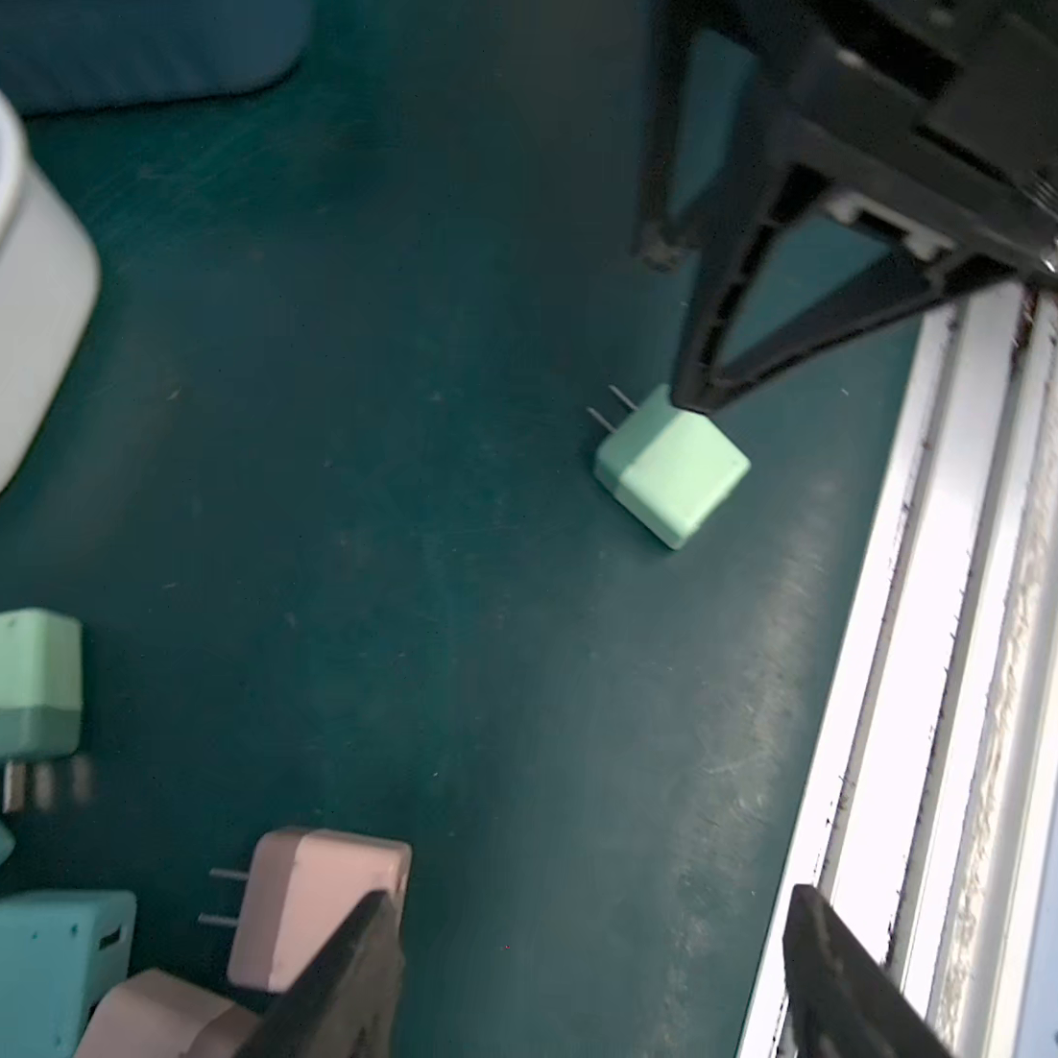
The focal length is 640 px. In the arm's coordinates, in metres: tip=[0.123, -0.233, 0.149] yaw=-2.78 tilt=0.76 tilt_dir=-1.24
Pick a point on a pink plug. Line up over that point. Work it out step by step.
Pink plug: at (319, 904)
Spot straight below the gripper: (578, 793)
Offset right in the picture: about -0.078 m
Offset up in the picture: about -0.027 m
Picture right, in the arm's axes = (cos(yaw), sin(yaw)) = (cos(-2.78), sin(-2.78)) = (-0.935, -0.354)
Picture up, in the arm's axes = (-sin(yaw), cos(yaw)) = (0.354, -0.935)
Move = offset right * picture right + offset up * picture up = -0.078 * (-0.935, -0.354) + (-0.027) * (0.354, -0.935) = (0.063, 0.053) m
New position = tip + move = (0.123, -0.233) + (0.063, 0.053) = (0.186, -0.180) m
Distance to move = sqrt(0.063^2 + 0.053^2) = 0.082 m
Lined up already (within 0.02 m)? 0.082 >= 0.02, so no
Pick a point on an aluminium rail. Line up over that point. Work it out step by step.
Aluminium rail: at (976, 604)
Spot straight below the gripper: (578, 793)
Offset right in the picture: about 0.157 m
Offset up in the picture: about 0.065 m
Picture right, in the arm's axes = (cos(yaw), sin(yaw)) = (cos(-2.78), sin(-2.78)) = (-0.935, -0.354)
Picture up, in the arm's axes = (-sin(yaw), cos(yaw)) = (0.354, -0.935)
Move = offset right * picture right + offset up * picture up = 0.157 * (-0.935, -0.354) + 0.065 * (0.354, -0.935) = (-0.124, -0.116) m
New position = tip + move = (0.123, -0.233) + (-0.124, -0.116) = (-0.001, -0.349) m
Distance to move = sqrt((-0.124)^2 + (-0.116)^2) = 0.170 m
Lined up already (within 0.02 m)? 0.170 >= 0.02, so no
